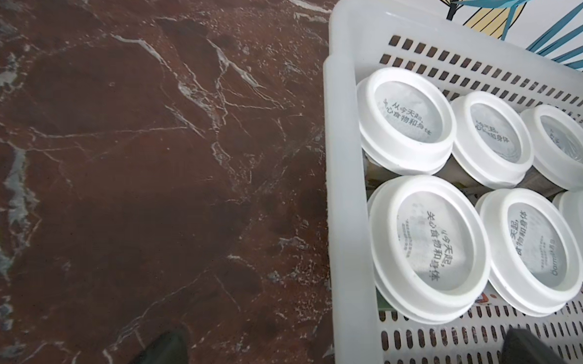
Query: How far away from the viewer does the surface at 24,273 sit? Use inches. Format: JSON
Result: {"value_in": 7.5}
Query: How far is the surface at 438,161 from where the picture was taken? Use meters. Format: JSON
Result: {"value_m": 0.189}
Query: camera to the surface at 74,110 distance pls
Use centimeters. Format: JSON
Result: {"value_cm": 23.0}
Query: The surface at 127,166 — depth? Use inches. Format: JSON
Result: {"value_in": 8.8}
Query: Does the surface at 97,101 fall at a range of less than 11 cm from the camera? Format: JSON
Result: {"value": false}
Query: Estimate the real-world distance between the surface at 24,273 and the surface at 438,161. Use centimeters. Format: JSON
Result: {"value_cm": 22.5}
